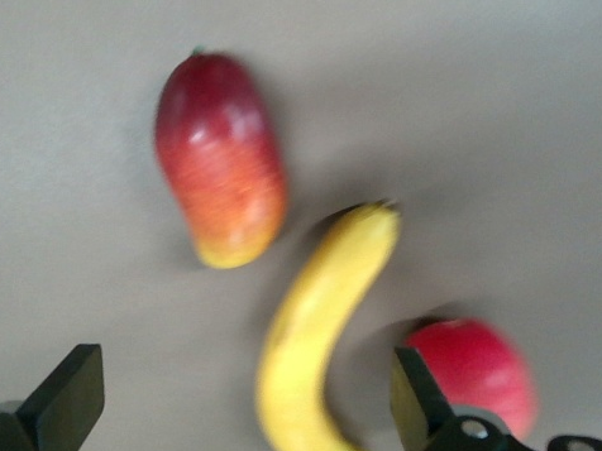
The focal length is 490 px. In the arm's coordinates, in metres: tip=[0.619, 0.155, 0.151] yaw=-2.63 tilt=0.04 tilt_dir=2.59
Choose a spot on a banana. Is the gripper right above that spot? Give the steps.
Banana: pixel (331, 283)
Spot straight below the gripper: (258, 251)
Gap right in the image ≈ 0.044 m
Gap up in the image ≈ -0.012 m
Image right, in the arm's axes = (cos(yaw), sin(yaw)) = (cos(-2.63), sin(-2.63)) = (-0.872, -0.490)
Image up, in the arm's axes = (-sin(yaw), cos(yaw)) = (0.490, -0.872)
Move = gap right × image right + gap up × image up = 0.044 × (-0.872, -0.490) + (-0.012) × (0.490, -0.872) = (-0.044, -0.011) m
Goal = tip + move = (0.619, 0.155) + (-0.044, -0.011) = (0.575, 0.144) m
Distance to move = √((-0.044)² + (-0.011)²) = 0.045 m
Lined up (within 0.02 m)? 0.045 ≥ 0.02, so no
